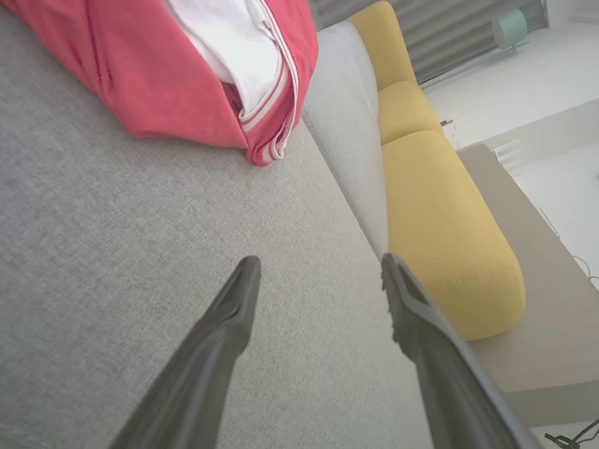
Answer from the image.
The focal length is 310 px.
<question>Estimate depth: the spot at pixel (231, 353). Use a full sentence.</question>
<answer>Looking through the camera, the spot at pixel (231, 353) is about 7.8cm away.</answer>
<question>What's nearer the camera in this picture, the spot at pixel (506, 208) or the spot at pixel (427, 87)? Use a full sentence.</question>
<answer>Between the spot at pixel (506, 208) and the spot at pixel (427, 87), the lens is nearest to the spot at pixel (506, 208).</answer>
<question>Is it the case that the spot at pixel (101, 55) is closer to the camera than the spot at pixel (330, 430)? True or false?</question>
<answer>True.</answer>
<question>Compute the depth of the spot at pixel (5, 65) in camera coordinates. Tell me briefly.</question>
<answer>The spot at pixel (5, 65) is at a depth of 13.6cm.</answer>
<question>From where this photo was taken, how far away is the spot at pixel (571, 145)? Use a full sentence.</question>
<answer>The spot at pixel (571, 145) appears at a camera distance of 169.8cm.</answer>
<question>How far would I have to move to get from the spot at pixel (101, 55) to the spot at pixel (330, 430) in a straight line? Use a full sentence.</question>
<answer>The spot at pixel (101, 55) and the spot at pixel (330, 430) sit about 31.3cm from each other.</answer>
<question>How long would a straight line from the spot at pixel (506, 208) to the spot at pixel (5, 65) be? Use a full sentence.</question>
<answer>The vector from the spot at pixel (506, 208) to the spot at pixel (5, 65) has a length of 157.1cm.</answer>
